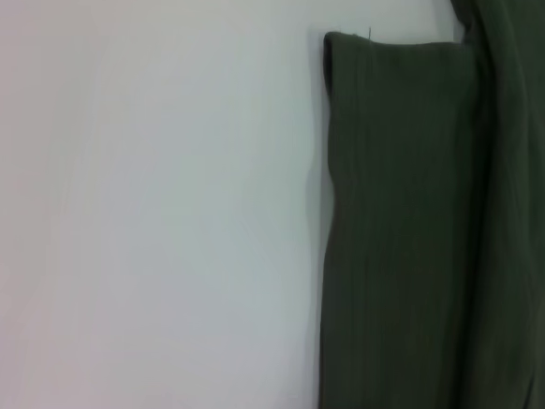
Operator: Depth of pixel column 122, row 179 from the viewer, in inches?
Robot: Roughly 7.6 inches from the viewpoint.
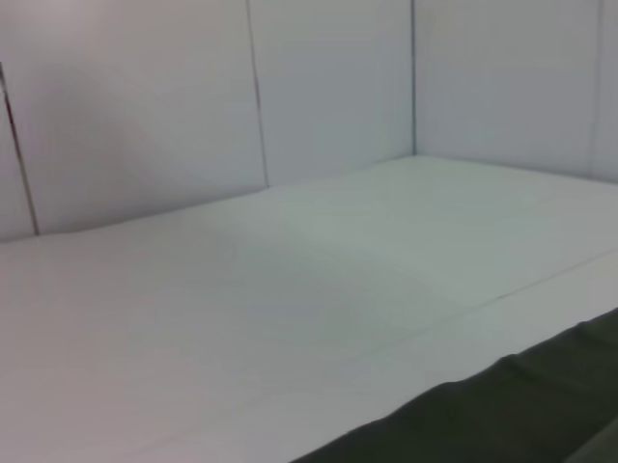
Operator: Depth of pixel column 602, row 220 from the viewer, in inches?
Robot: Roughly 30.4 inches from the viewpoint.
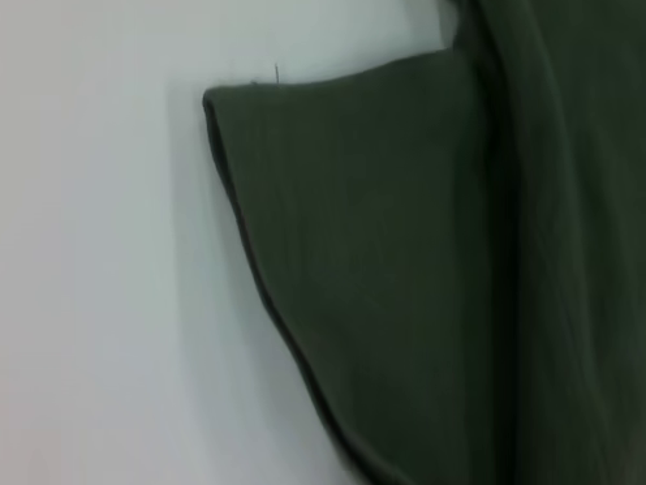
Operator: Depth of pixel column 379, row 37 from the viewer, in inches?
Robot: Roughly 9.5 inches from the viewpoint.
